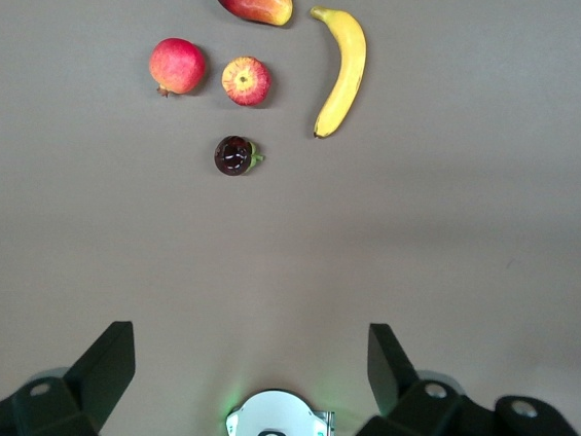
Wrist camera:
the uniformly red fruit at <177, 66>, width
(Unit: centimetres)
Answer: 7.7
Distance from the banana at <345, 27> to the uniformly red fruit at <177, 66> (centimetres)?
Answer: 24.5
